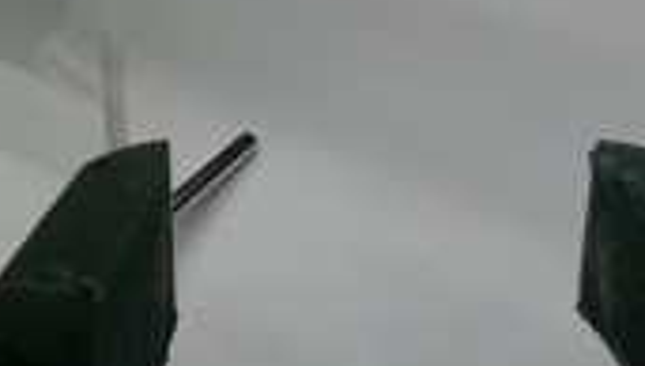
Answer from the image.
Question: Would point (x=284, y=186) be more than 0.1m from the camera in this shot? (yes/no)
Answer: Yes

Question: Point (x=563, y=337) closer than 0.1m to the lens? (yes/no)
Answer: No

Question: Work out how far point (x=469, y=266) is from the camera's viewpoint. (Unit: meters) Tell me briefly.
Answer: Along the camera's viewing axis, point (x=469, y=266) is 0.197m out.

Question: Find how much deeper point (x=130, y=13) is than point (x=382, y=198) in this image. (Unit: meters) Answer in a sentence.
Answer: Taking point (x=382, y=198) as the reference, point (x=130, y=13) is farther away by 0.056m.

Question: How much distance lies between point (x=469, y=266) and point (x=443, y=58), point to point? (Unit: meters) Answer in a sentence.
Answer: In the real scene, point (x=469, y=266) and point (x=443, y=58) are separated by 0.076m, point to point.

Question: What distance separates point (x=130, y=32) from the camera? (Unit: meters) Tell me briefly.
Answer: In camera coordinates, point (x=130, y=32) has a depth of 0.261m.

Question: What's the z-distance of point (x=443, y=58) from the camera? (Unit: meters) Tell me briefly.
Answer: The camera's distance to point (x=443, y=58) comes out to 0.246m.

